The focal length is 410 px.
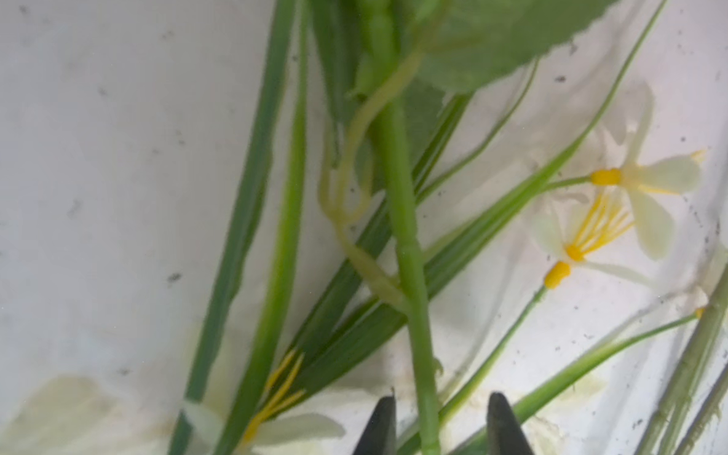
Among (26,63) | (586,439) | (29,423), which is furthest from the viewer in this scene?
(586,439)

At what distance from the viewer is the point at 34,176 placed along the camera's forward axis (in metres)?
0.077

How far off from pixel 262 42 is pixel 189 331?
54 mm

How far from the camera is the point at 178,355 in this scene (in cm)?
9.2

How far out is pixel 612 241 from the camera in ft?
0.359

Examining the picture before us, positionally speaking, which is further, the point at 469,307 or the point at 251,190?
the point at 469,307

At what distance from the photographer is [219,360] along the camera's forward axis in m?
0.094

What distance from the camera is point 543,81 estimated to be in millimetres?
87

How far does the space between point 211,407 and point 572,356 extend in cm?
9.8

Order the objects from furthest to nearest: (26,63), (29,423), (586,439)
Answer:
(586,439), (29,423), (26,63)

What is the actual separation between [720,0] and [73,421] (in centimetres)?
17.3

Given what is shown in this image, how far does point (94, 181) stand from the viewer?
0.078m

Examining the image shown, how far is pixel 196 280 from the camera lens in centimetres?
8.8

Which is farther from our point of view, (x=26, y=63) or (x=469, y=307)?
(x=469, y=307)

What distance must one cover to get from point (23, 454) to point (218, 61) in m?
0.077

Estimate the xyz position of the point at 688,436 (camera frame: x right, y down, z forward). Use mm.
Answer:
(130, 79, 152)

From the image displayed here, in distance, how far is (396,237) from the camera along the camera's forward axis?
74mm

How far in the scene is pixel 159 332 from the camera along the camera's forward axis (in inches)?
3.55

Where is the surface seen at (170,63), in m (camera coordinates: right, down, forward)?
(-0.031, -0.026, 0.074)

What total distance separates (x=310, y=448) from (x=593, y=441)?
0.099 meters

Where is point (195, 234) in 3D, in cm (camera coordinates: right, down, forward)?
(-3.0, 0.1, 8.5)
